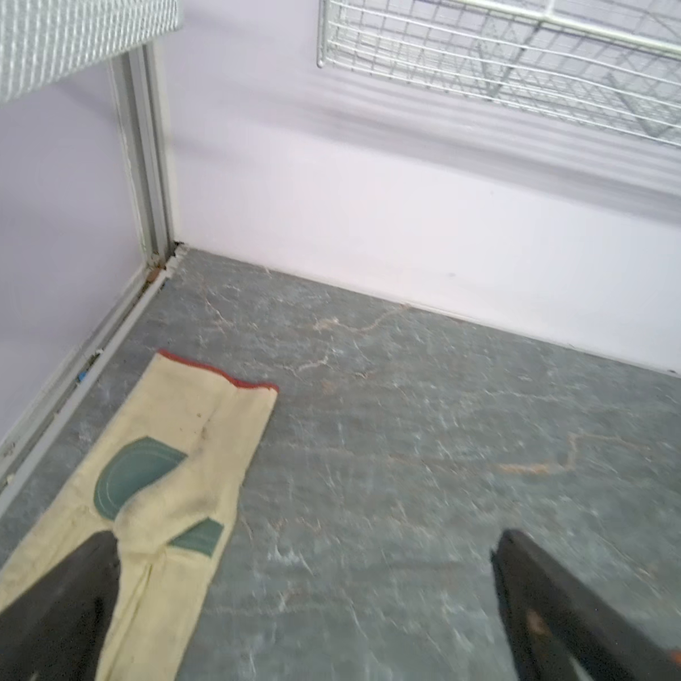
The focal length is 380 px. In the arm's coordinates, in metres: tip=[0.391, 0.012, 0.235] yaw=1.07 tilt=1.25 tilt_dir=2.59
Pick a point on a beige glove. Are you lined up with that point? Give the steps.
Beige glove: pixel (185, 449)
Going straight down, the gripper lands at: (250, 670)
Offset right in the picture ≈ -0.071 m
Offset up in the picture ≈ 0.139 m
Picture right, in the arm's axes = (cos(yaw), sin(yaw)) = (cos(1.07), sin(1.07)) = (0.480, 0.877)
Picture up, in the arm's axes = (-sin(yaw), cos(yaw)) = (-0.877, 0.480)
Move = offset right * picture right + offset up * picture up = -0.071 * (0.480, 0.877) + 0.139 * (-0.877, 0.480) = (-0.156, 0.004) m
New position = tip + move = (0.391, 0.012) + (-0.156, 0.004) = (0.235, 0.016) m
Distance to move = sqrt((-0.156)^2 + 0.004^2) = 0.156 m
Lined up (within 0.02 m)? 0.156 >= 0.02, so no
